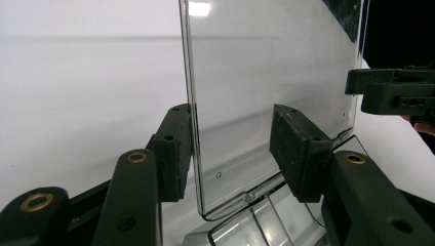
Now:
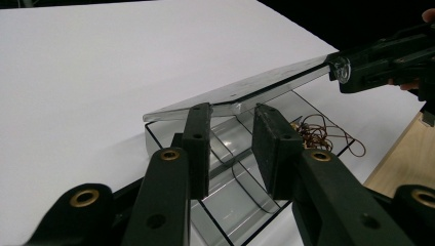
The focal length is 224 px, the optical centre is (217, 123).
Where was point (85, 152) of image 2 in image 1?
hidden
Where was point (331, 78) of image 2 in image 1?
moved
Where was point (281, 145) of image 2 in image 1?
on the gripper
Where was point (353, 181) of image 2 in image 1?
on the gripper
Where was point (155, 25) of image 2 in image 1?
out of view
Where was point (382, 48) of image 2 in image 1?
moved
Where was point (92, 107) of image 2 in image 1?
[98, 124]
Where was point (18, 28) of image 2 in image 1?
out of view
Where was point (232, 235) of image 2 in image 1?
out of view
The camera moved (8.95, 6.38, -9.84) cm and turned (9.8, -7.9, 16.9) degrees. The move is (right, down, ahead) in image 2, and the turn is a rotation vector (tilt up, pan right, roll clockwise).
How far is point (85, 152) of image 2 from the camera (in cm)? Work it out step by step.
Same point in image 1: hidden, so can't triangulate
Estimated depth ≈ 21.2 cm
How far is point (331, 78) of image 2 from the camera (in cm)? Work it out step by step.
Same point in image 1: it moved, so can't triangulate
Estimated depth ≈ 25.1 cm
